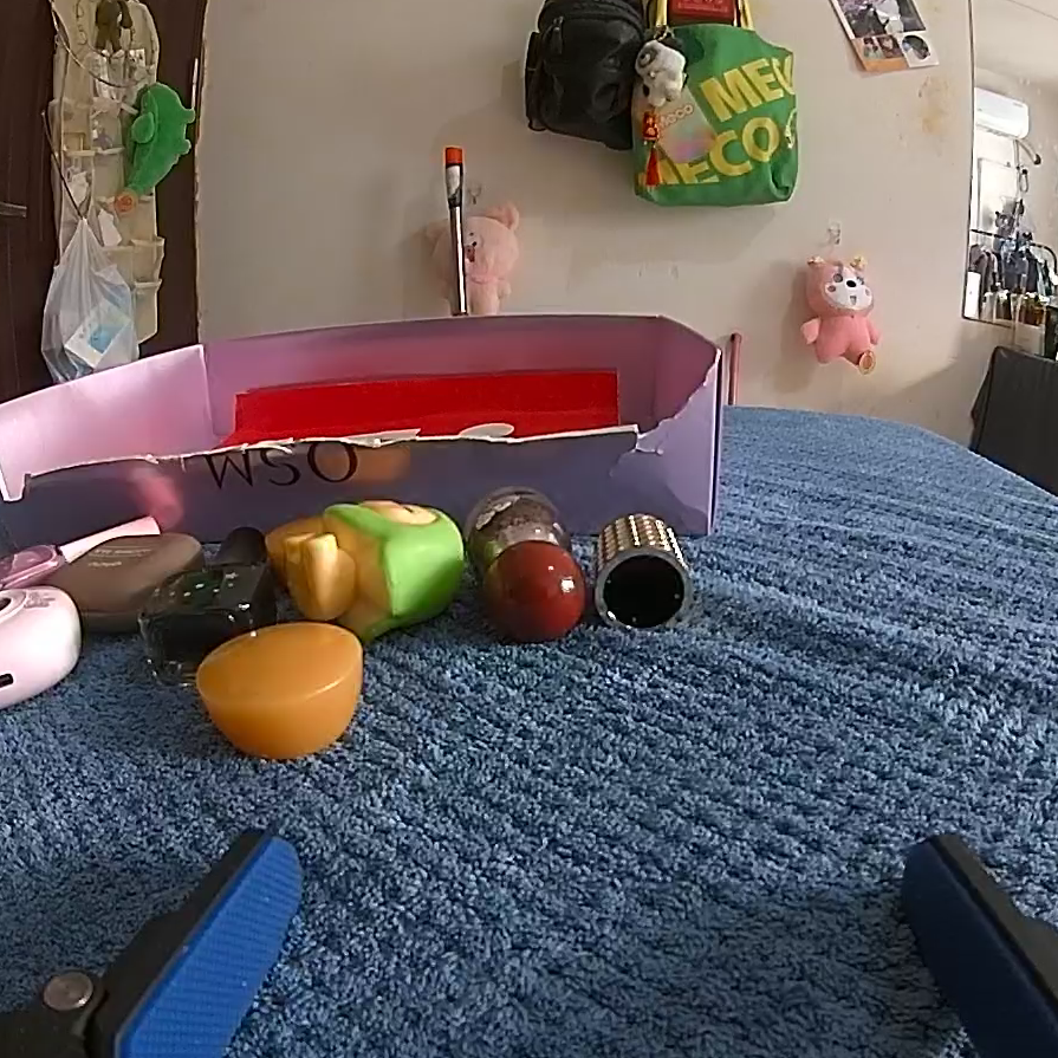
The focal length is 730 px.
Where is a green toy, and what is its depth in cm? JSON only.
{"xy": [388, 565], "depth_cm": 16.9}
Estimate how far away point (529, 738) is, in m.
0.149
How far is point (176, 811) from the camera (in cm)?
12.1
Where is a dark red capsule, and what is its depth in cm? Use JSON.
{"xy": [532, 583], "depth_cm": 17.8}
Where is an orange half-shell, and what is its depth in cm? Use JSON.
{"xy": [281, 686], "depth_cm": 13.6}
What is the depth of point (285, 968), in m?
0.092
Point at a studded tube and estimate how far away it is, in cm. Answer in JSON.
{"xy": [644, 589], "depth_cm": 19.0}
